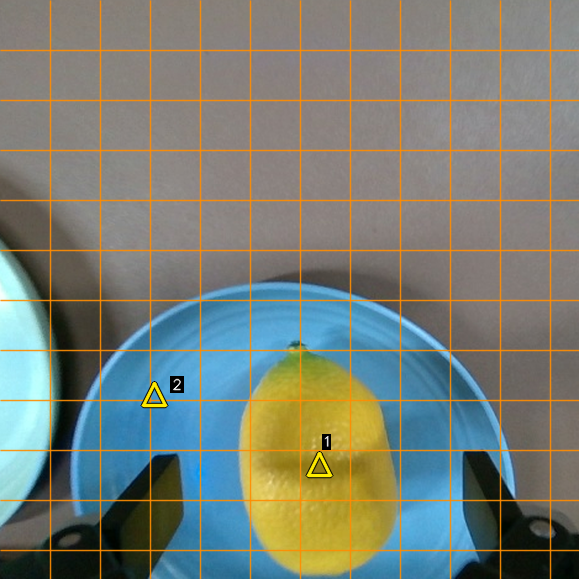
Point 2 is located 3.7 inches from the end effector's fingertips.
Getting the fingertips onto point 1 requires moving 0.1 inches left, 0.1 inches down and 0.0 inches forward.
